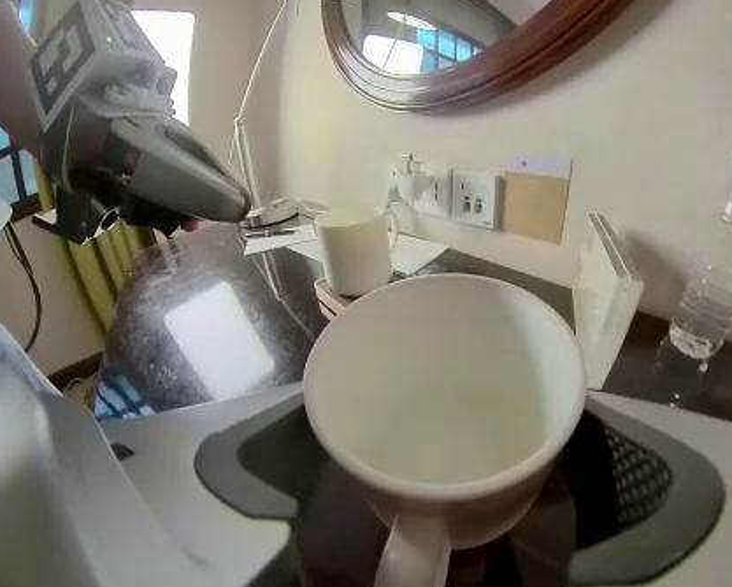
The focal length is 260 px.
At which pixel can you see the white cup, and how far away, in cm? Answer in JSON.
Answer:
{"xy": [441, 403], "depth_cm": 11.4}

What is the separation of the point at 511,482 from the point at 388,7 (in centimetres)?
67.2

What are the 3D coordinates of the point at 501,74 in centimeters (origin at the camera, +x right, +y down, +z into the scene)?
(15.9, -28.5, 24.1)

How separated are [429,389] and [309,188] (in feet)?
2.960

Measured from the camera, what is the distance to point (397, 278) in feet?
1.148

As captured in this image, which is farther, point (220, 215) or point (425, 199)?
point (425, 199)

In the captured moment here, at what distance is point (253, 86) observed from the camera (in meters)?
0.922

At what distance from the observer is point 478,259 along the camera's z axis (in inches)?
16.03

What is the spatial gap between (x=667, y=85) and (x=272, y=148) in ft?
4.344

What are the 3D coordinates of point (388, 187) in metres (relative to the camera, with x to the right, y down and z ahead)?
(0.042, -0.230, 0.550)

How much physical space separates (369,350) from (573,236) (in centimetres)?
32.6

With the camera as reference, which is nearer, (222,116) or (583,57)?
(583,57)

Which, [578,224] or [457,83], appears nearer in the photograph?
[578,224]

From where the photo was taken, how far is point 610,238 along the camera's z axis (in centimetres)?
16.8

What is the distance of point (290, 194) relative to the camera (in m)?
1.063

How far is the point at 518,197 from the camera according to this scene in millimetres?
318

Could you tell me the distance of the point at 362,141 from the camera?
573mm

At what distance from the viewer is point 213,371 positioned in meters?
0.279
